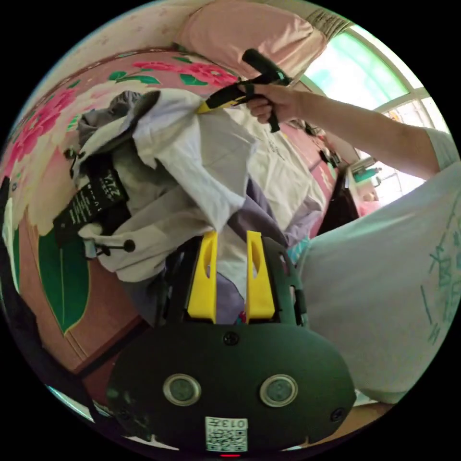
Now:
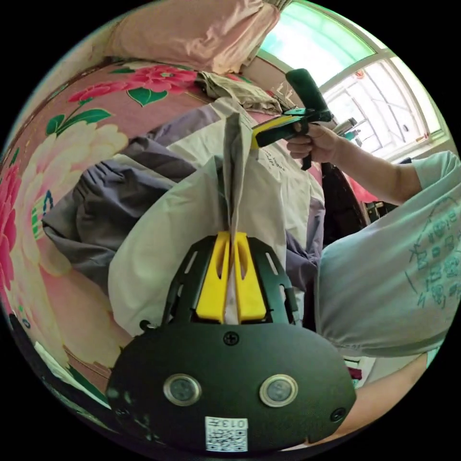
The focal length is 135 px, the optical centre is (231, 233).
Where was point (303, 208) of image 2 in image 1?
[294, 197]
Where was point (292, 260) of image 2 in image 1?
[253, 207]
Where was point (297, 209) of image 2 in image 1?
[287, 194]
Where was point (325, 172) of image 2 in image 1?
[336, 194]
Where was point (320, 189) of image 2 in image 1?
[322, 197]
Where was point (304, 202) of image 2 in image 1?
[297, 193]
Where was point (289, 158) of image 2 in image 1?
[295, 156]
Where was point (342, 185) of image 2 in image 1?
[350, 210]
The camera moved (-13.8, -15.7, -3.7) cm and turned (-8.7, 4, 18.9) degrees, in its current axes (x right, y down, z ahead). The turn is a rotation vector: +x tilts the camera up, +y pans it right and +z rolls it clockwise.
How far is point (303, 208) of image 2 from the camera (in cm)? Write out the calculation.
Match in image 1: (294, 197)
Lens distortion: too large to triangulate
Depth by eye ≈ 45.4 cm
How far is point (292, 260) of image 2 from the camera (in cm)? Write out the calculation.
Match in image 1: (253, 207)
Lens distortion: small
With the camera's turn undone = (253, 207) rotated by (8.7, -4, -18.9) degrees = (231, 181)
Parallax in y = 181 - 260 = -79 px
Pixels from centre = 181 - 233 = -52 px
Depth = (focal length * move down - pixels from centre * move ahead) / parallax = (135 * (-15.7) - (-52) * (-3.7)) / (-79) = (-2119.5 - 192.4) / (-79) = -2311.9 / (-79) = 29.3 cm
